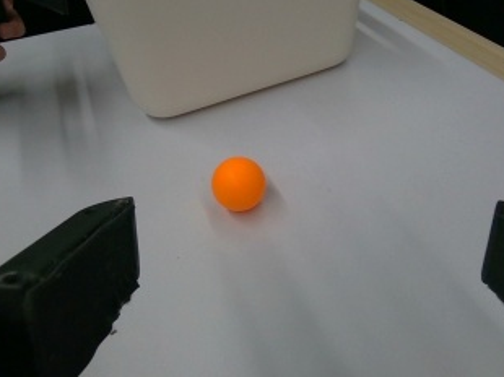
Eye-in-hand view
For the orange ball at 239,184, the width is 3.8cm.
